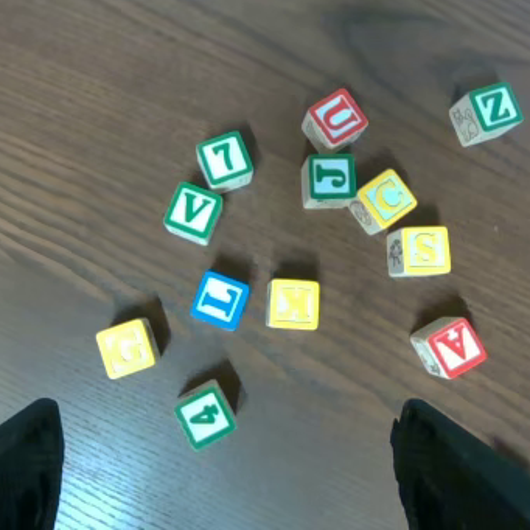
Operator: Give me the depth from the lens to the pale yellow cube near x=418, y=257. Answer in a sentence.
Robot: It's roughly 32.0 cm from the lens.
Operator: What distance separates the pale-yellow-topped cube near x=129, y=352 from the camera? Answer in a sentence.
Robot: I'd say 31.1 cm.
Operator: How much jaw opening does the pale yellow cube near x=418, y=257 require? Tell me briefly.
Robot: The pale yellow cube near x=418, y=257: about 3.7 cm.
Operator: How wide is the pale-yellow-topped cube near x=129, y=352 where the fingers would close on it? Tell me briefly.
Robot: Something like 3.3 cm.
